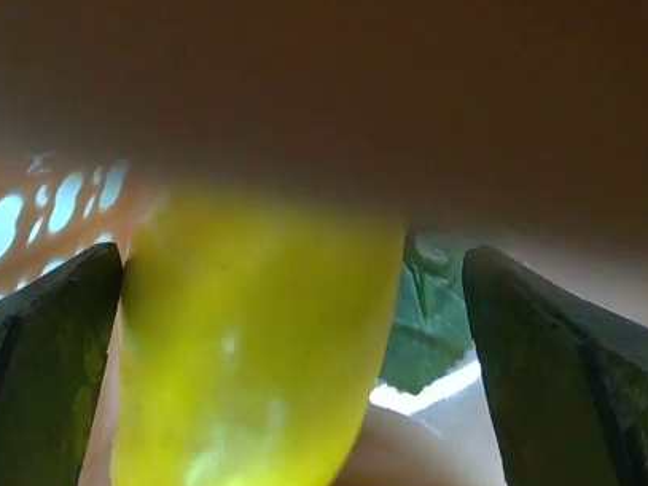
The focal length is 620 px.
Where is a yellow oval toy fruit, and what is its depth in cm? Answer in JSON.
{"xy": [258, 303], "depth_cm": 12.5}
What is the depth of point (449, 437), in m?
0.19
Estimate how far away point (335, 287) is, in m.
0.13
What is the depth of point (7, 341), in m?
0.09
